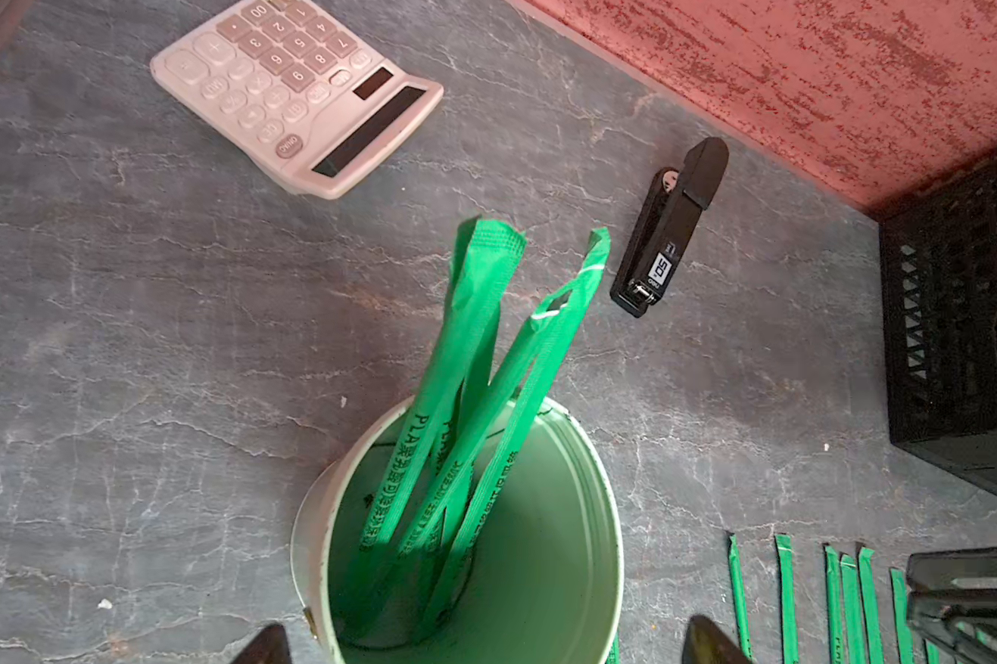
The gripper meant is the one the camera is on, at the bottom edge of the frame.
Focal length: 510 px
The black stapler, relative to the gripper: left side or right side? right
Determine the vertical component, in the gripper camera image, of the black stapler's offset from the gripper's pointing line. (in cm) 1.4 cm up
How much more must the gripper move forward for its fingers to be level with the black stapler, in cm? ~35.5 cm
